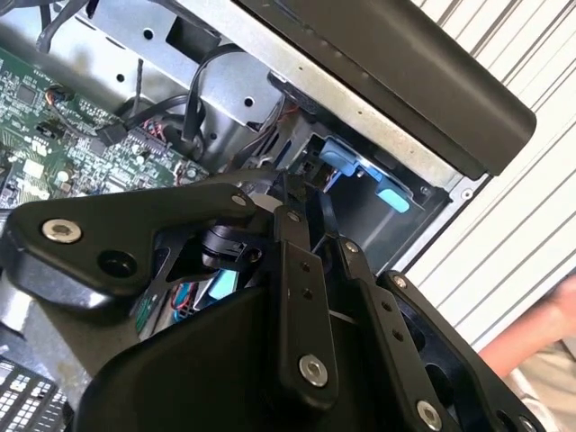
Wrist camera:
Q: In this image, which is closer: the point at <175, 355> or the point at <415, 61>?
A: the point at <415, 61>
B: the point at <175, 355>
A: B
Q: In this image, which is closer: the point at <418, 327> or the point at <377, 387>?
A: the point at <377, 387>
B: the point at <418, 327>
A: A
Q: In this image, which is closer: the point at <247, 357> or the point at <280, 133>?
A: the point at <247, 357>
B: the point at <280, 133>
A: A
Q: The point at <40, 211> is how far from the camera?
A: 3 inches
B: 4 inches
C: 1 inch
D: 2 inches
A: A
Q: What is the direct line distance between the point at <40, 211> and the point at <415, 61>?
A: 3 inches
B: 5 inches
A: B
